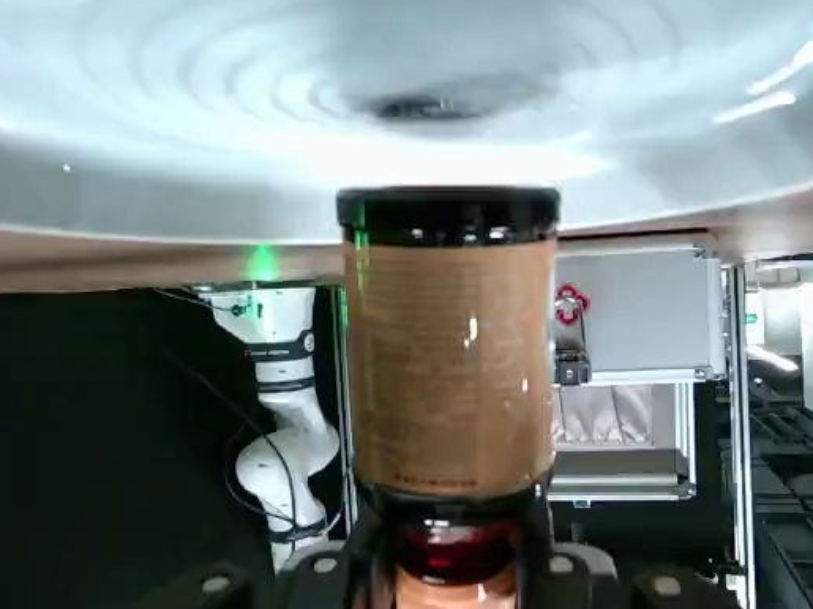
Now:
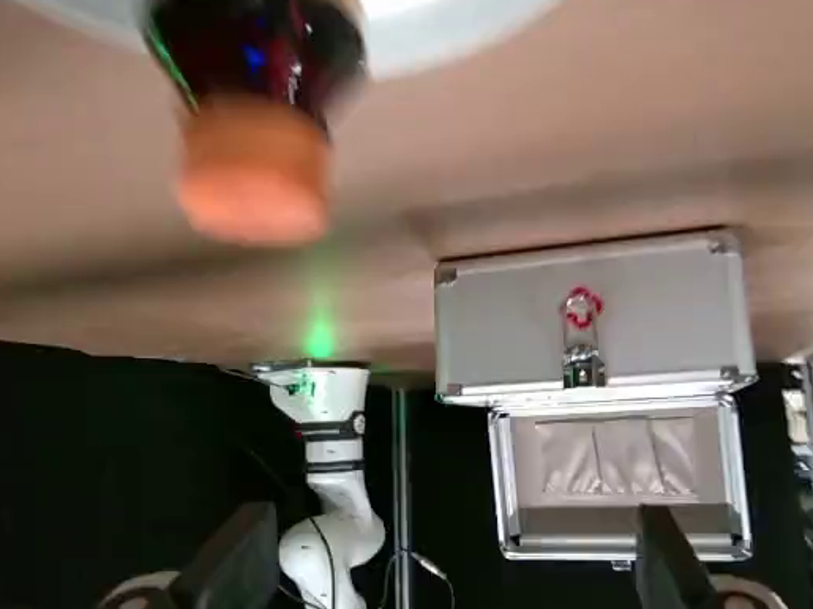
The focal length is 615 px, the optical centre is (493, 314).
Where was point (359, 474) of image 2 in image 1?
[310, 390]
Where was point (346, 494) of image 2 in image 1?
[299, 410]
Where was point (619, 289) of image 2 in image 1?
[604, 287]
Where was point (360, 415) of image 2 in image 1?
[309, 334]
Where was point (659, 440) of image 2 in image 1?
[619, 396]
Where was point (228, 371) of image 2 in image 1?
[164, 292]
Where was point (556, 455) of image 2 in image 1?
hidden
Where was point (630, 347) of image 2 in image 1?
[613, 345]
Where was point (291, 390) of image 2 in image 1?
[236, 312]
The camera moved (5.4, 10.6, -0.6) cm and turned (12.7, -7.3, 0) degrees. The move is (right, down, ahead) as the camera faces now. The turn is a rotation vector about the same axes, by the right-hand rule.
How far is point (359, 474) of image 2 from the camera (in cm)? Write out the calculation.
In image 1: (310, 390)
Lens distortion: small
Corrected for the turn = (310, 390) rotated by (-12.7, 7.3, 0) degrees = (386, 530)
Disparity in y = 530 - 474 = 56 px
Pixels from centre = 530 - 314 = 216 px
Depth = (focal length * move down - pixels from centre * move ahead) / disparity = (615 * 10.6 - 216 * (-0.6)) / 56 = (6519 - (-129.6)) / 56 = 6648.6 / 56 = 118.7 cm
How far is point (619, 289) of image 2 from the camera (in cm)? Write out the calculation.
In image 1: (604, 287)
Lens distortion: small
Corrected for the turn = (604, 287) rotated by (-12.7, 7.3, 0) degrees = (690, 426)
Disparity in y = 426 - 289 = 137 px
Pixels from centre = 426 - 314 = 112 px
Depth = (focal length * move down - pixels from centre * move ahead) / disparity = (615 * 10.6 - 112 * (-0.6)) / 137 = (6519 - (-67.2)) / 137 = 6586.2 / 137 = 48.1 cm
